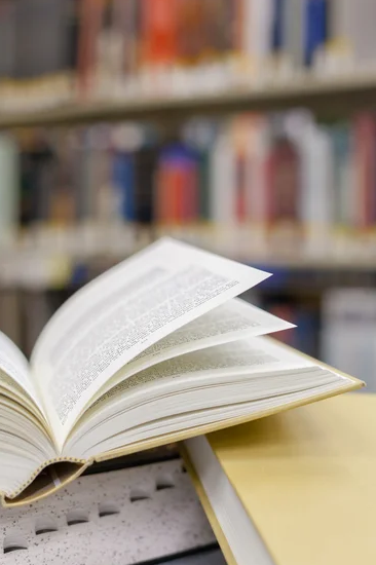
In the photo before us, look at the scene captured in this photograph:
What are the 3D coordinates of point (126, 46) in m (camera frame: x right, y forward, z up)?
(-0.14, 1.49, 0.56)

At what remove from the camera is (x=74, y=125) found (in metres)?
1.89

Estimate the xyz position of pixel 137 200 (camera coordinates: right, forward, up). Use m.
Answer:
(-0.12, 1.54, 0.20)

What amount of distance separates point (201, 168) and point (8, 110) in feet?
1.84

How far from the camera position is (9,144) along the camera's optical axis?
5.49ft

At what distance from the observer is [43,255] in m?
1.63

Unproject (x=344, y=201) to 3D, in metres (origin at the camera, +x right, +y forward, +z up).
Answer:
(0.33, 1.33, 0.17)

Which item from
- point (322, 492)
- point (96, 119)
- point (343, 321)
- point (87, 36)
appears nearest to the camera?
point (322, 492)

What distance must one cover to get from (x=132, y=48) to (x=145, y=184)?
32 cm

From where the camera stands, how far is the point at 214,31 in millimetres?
1407

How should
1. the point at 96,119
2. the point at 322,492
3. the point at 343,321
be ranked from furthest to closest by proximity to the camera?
the point at 96,119
the point at 343,321
the point at 322,492

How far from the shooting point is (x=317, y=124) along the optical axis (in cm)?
168

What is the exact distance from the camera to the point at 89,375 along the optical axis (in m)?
0.39

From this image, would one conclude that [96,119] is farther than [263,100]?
Yes

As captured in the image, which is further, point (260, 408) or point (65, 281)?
point (65, 281)

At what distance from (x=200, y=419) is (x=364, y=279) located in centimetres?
140

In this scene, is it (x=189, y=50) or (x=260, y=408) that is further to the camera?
(x=189, y=50)

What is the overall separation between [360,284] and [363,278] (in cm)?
2

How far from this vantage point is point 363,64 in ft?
4.26

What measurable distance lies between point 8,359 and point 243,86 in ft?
3.53

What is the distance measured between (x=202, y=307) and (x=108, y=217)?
3.94 ft

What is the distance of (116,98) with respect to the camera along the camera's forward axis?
1.51 m

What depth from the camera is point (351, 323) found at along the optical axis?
50.7 inches
